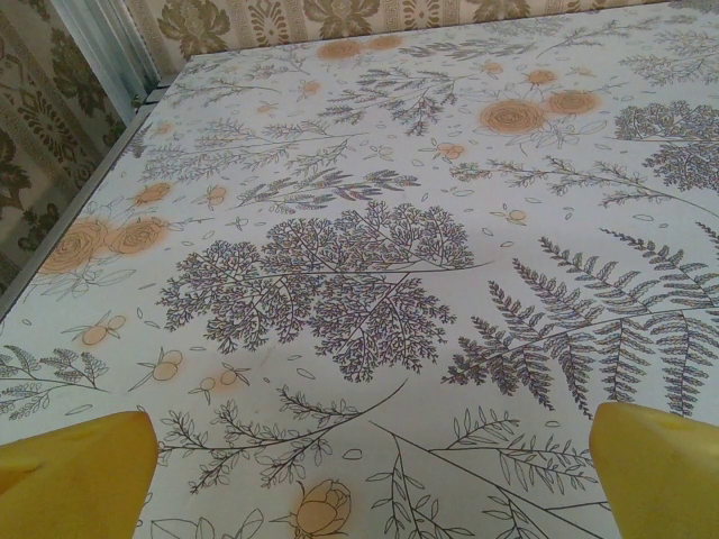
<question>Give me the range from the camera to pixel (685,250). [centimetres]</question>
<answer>19.5 centimetres from the camera.</answer>
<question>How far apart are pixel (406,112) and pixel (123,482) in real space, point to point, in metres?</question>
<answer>The distance is about 0.275 metres.</answer>
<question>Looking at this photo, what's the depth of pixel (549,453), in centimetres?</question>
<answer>The camera is 14.9 centimetres from pixel (549,453).</answer>
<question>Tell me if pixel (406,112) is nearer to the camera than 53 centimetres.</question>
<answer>Yes</answer>
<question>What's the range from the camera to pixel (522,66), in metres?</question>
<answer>0.322 metres.</answer>
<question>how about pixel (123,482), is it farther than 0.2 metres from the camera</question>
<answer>No</answer>
